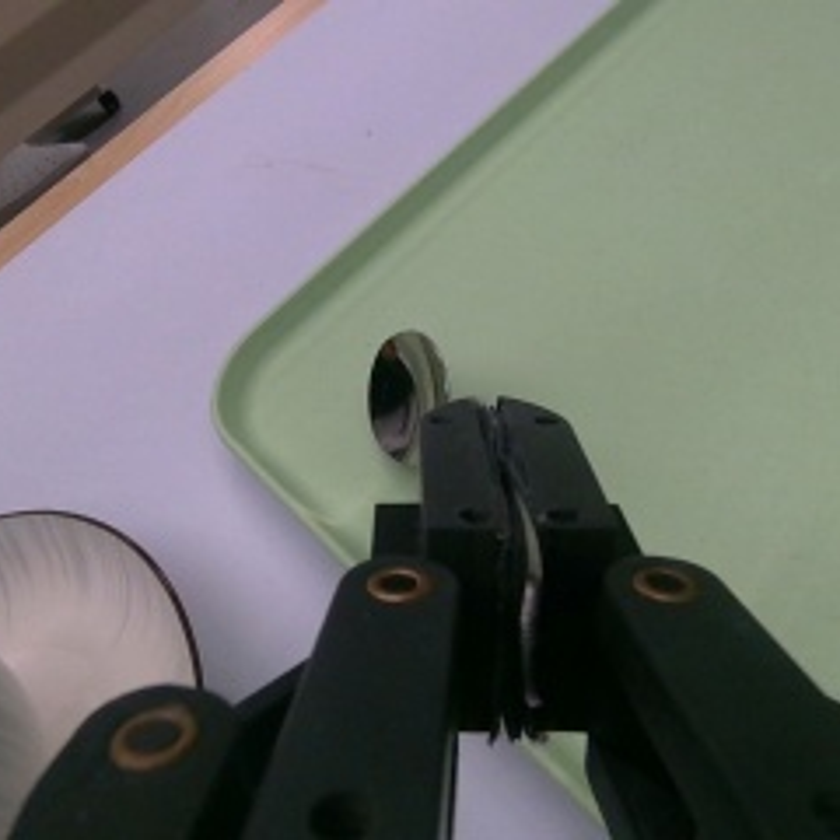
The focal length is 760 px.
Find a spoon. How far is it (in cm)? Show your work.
Pixel: (404, 393)
Edges: (407, 330), (407, 463)
Apparent size = 463 - 330 = 133 px
Physical size ≈ 3.7 cm
Distance from the camera = focal length · physical size / apparent size = 760 · 3.7 / 133 = 21.1 cm
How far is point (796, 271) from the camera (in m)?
0.211
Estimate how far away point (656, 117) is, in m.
0.270
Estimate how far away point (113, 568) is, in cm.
20.8
